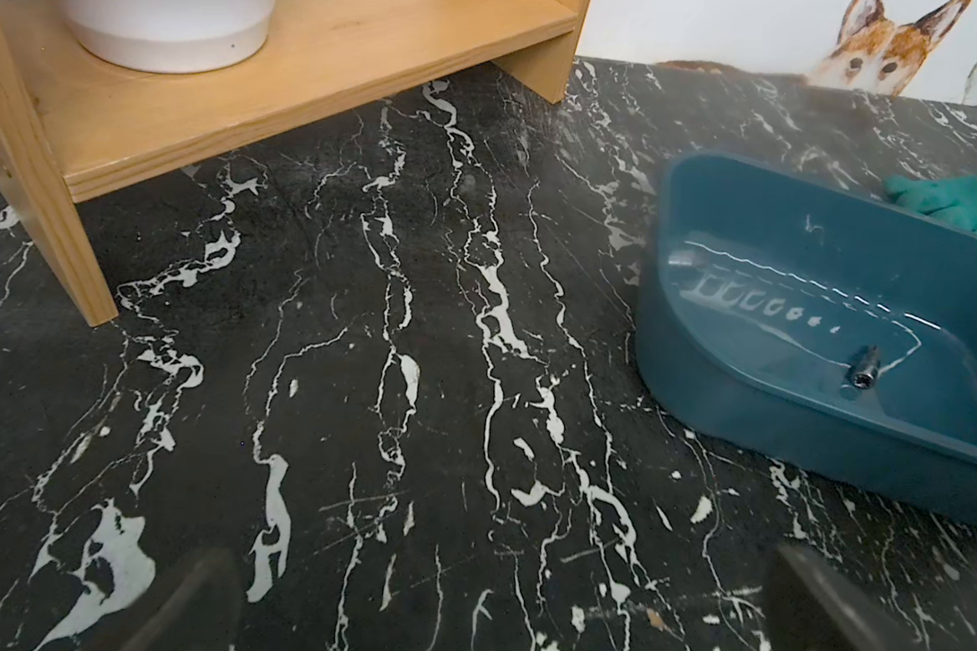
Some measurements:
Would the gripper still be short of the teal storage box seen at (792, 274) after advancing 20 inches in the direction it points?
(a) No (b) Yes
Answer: (a) No
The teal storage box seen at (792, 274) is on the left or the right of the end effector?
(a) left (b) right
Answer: (b) right
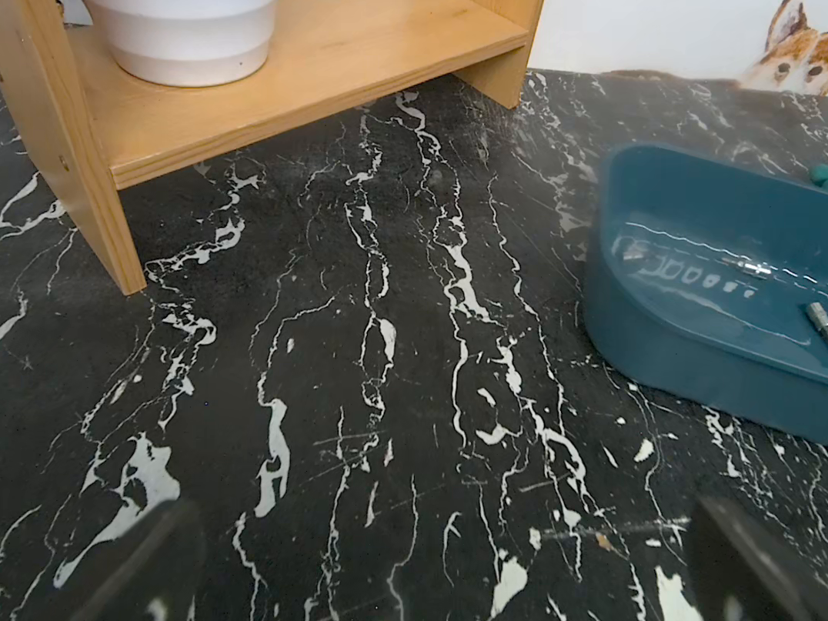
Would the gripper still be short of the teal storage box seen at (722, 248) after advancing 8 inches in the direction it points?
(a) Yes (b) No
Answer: (a) Yes
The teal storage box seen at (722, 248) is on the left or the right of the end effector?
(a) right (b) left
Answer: (a) right
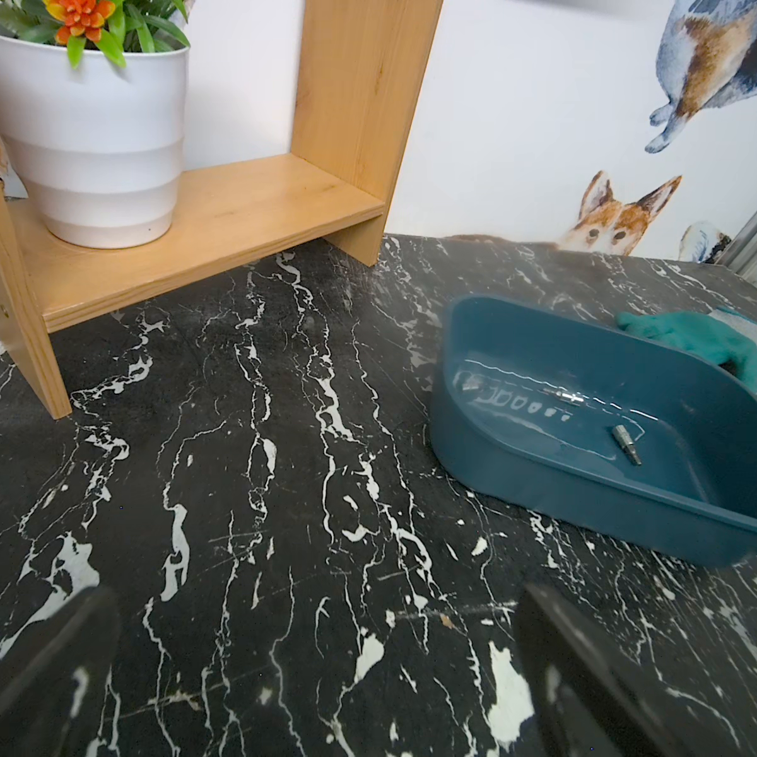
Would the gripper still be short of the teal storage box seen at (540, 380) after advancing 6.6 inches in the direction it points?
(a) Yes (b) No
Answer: (a) Yes
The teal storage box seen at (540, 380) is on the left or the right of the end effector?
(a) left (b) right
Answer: (b) right
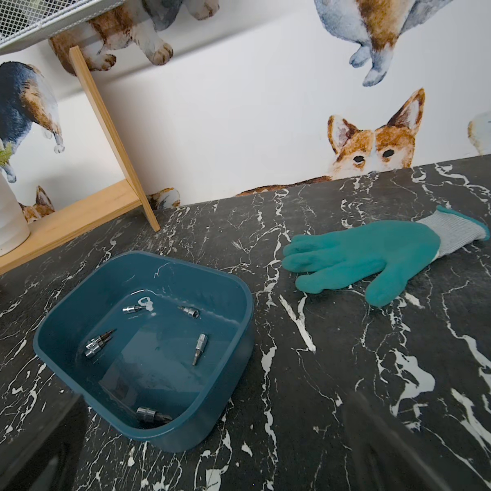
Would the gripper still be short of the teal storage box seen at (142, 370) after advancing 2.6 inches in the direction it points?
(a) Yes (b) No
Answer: (a) Yes
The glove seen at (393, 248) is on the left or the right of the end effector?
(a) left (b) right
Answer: (b) right
